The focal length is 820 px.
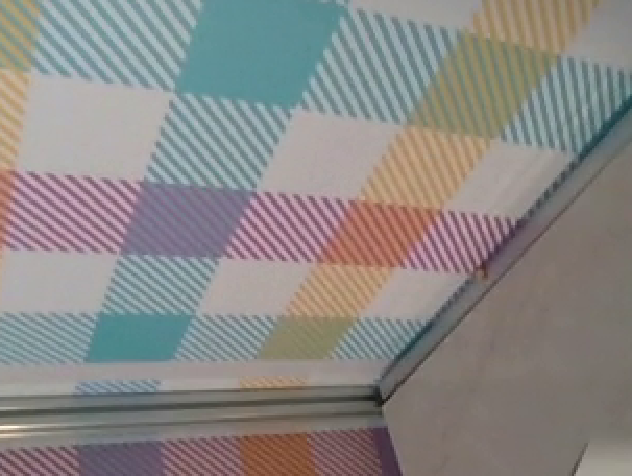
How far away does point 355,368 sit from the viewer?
0.937m

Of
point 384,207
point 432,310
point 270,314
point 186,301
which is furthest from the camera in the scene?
point 432,310

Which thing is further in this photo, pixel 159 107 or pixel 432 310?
pixel 432 310

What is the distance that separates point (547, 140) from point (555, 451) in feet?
0.860

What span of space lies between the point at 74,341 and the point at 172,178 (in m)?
0.233

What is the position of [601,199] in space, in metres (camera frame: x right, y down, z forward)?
(0.231, -0.031, 0.658)

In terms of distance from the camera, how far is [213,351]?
32.87 inches

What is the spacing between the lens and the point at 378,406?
3.213ft

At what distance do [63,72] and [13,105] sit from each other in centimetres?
4.1

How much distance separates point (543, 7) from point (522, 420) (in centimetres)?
35.9

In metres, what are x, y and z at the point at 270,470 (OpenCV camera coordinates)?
(-0.051, 0.261, 0.900)

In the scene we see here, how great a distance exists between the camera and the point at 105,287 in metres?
0.702

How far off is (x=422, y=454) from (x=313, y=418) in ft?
0.489

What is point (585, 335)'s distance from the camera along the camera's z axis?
662mm

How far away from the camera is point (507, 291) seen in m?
0.755

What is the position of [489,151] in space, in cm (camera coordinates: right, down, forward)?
(14.1, -6.9, 67.1)

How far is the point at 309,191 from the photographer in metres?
0.662

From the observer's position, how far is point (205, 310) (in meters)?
0.769

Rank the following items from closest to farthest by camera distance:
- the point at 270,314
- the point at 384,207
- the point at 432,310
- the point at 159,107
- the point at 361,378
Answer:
1. the point at 159,107
2. the point at 384,207
3. the point at 270,314
4. the point at 432,310
5. the point at 361,378

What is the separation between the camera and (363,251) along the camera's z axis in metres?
0.748

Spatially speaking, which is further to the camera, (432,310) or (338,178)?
(432,310)

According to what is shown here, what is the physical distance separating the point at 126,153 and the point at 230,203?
9.9 centimetres

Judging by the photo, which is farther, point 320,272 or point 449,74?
point 320,272
